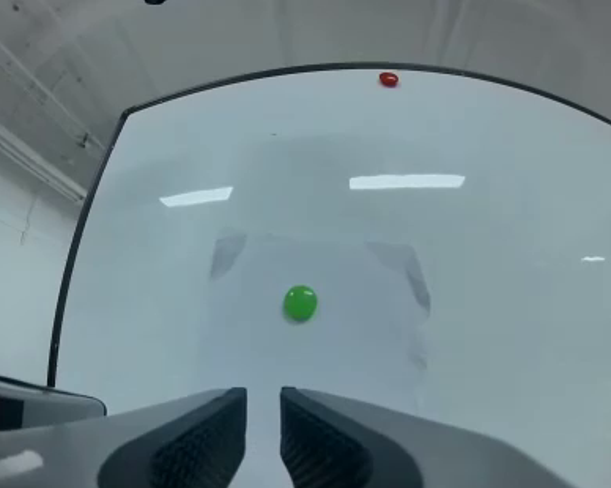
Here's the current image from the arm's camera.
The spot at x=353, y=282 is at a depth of 0.222 m.
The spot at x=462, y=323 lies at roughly 0.203 m from the camera.
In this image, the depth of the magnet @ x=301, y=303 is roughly 0.212 m.
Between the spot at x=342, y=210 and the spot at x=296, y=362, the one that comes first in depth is the spot at x=296, y=362.
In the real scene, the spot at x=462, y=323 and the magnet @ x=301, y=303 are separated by 0.154 m, point to point.
